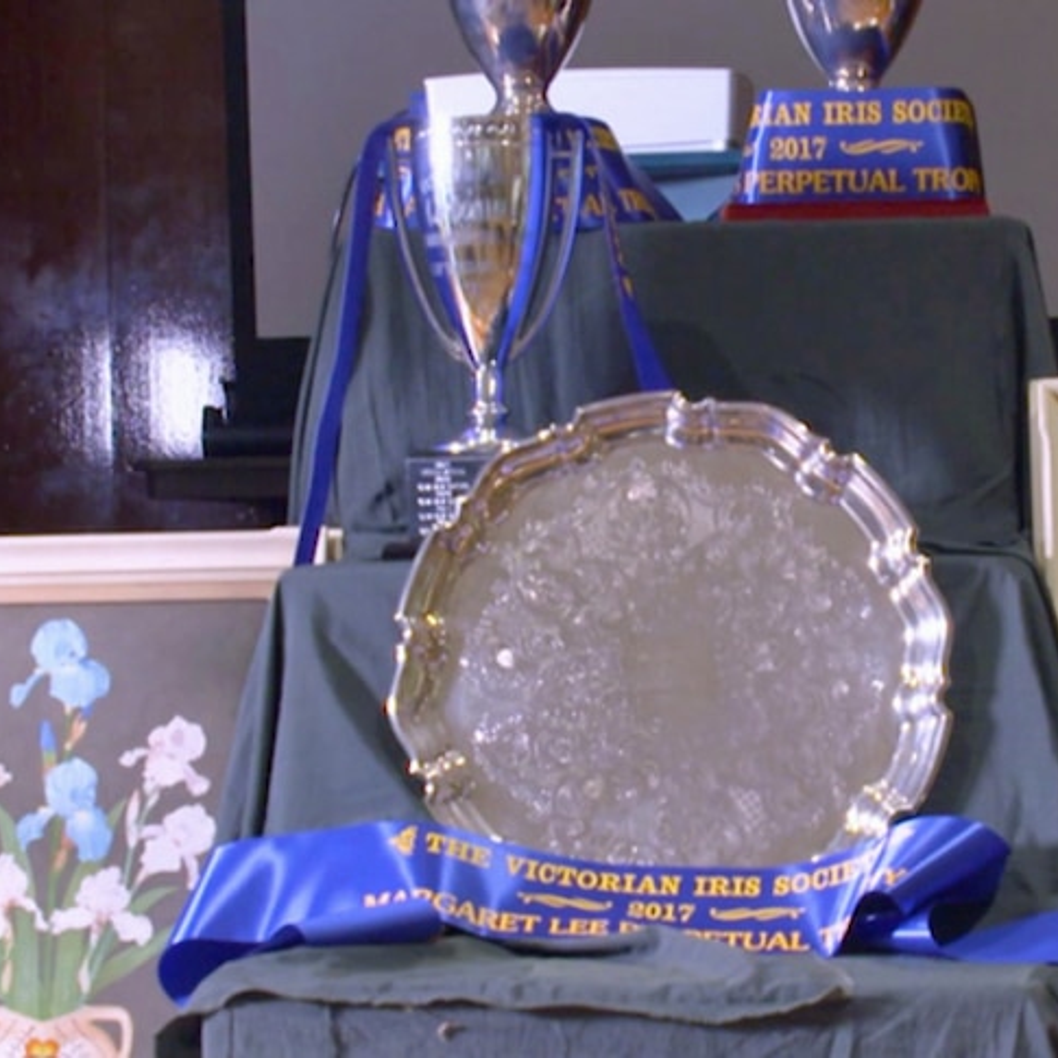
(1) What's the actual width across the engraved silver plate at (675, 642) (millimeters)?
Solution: Looks like 324 mm.
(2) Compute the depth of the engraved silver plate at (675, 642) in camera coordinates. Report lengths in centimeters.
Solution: Estimated at 198.7 cm.
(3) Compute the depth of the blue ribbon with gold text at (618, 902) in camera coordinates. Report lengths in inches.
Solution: Roughly 73.3 in.
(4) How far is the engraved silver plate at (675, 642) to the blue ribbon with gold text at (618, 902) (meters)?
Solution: That's roughly 0.191 m.
